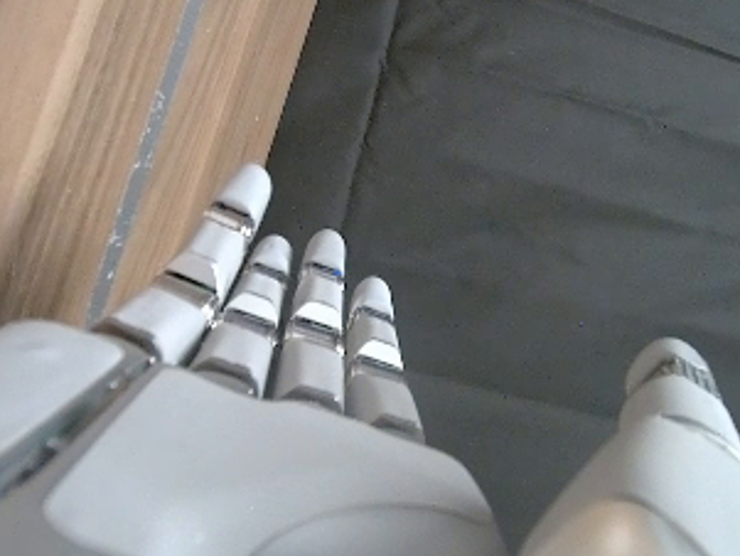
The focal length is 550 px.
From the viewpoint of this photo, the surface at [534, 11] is 54.7 cm away.
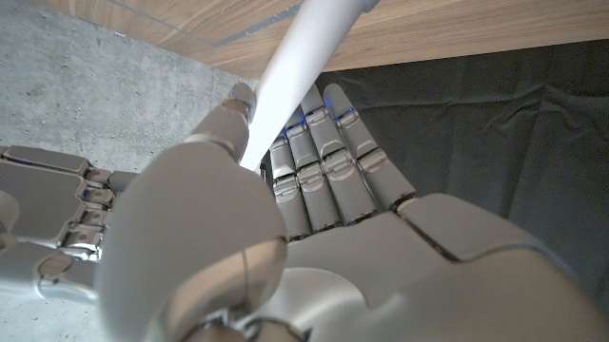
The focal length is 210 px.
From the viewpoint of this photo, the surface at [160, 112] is 69.5 cm away.
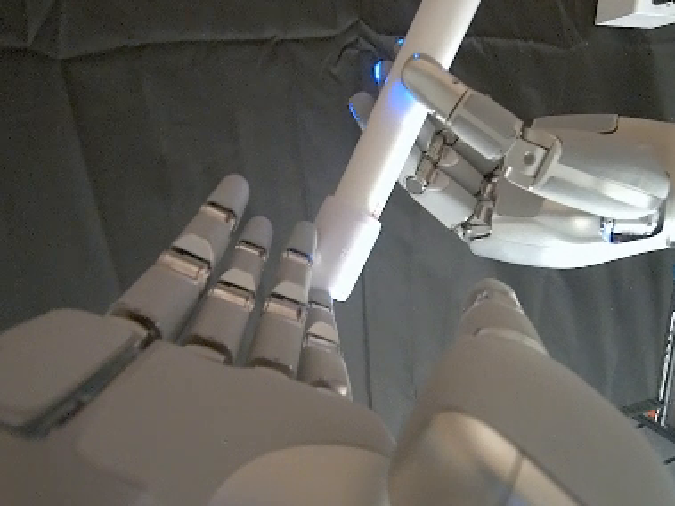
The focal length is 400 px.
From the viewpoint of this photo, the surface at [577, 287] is 85.0 cm away.
